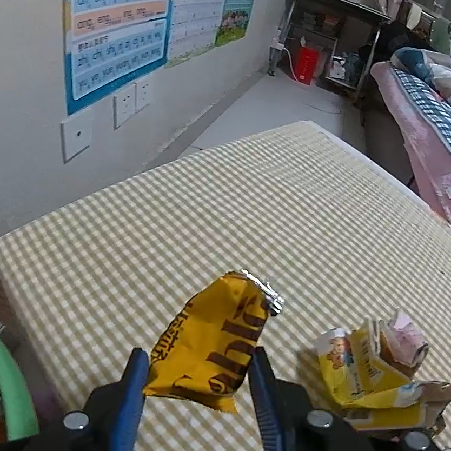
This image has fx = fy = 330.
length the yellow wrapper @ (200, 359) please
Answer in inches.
2.0 inches.
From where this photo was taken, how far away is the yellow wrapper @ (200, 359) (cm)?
12.1 centimeters.
